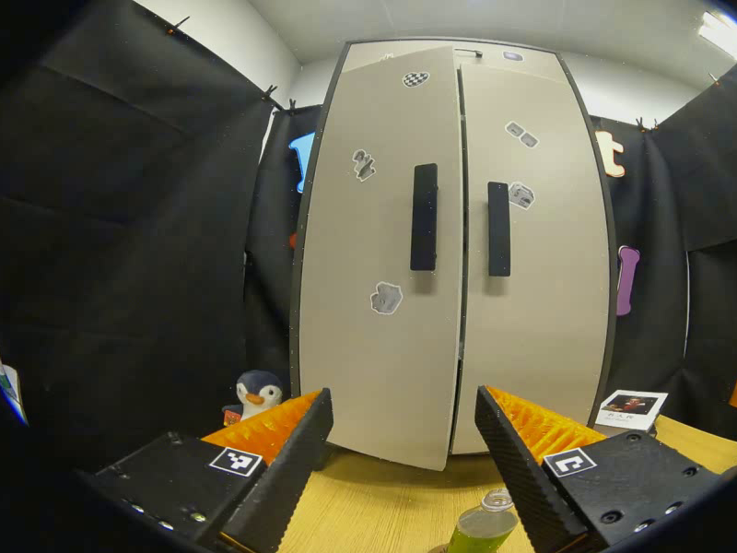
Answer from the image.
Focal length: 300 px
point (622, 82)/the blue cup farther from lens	Blue cup not found.
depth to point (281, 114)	1.25 meters.
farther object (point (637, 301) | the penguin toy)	Point (637, 301).
